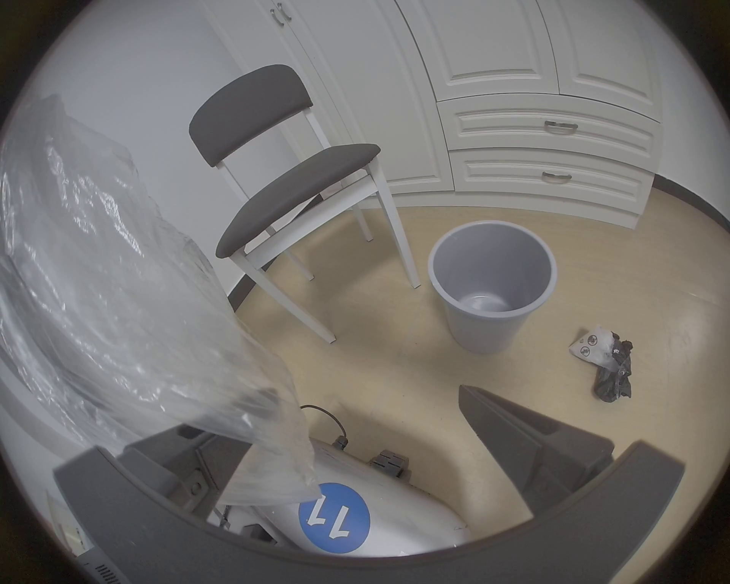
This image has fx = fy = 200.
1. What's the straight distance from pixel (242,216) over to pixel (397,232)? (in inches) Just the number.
15
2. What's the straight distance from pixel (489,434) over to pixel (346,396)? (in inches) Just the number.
20
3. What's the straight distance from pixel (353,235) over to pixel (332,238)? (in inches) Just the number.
6
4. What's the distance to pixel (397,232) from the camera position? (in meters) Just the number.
0.48
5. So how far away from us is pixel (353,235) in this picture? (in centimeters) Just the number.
98
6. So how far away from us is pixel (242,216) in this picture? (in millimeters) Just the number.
416
